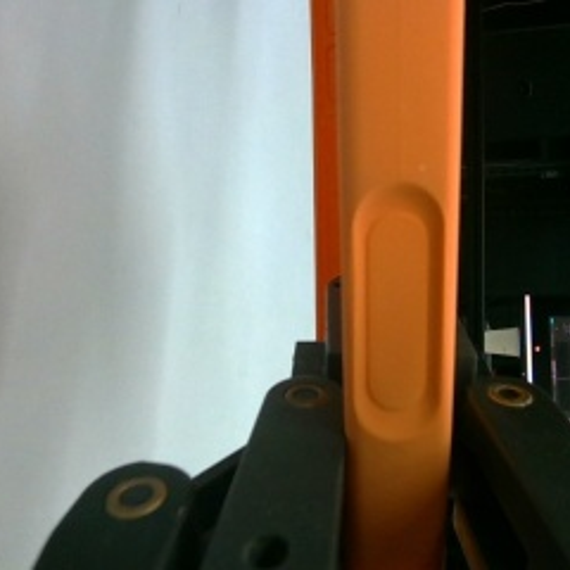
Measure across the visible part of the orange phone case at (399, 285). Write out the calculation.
Actual size ≈ 1.2 cm
Edges: (343, 285), (454, 285)
Size in the image = 454 - 343 = 111 px
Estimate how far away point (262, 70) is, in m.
0.271
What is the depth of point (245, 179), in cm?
25.1
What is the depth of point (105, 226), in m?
0.158
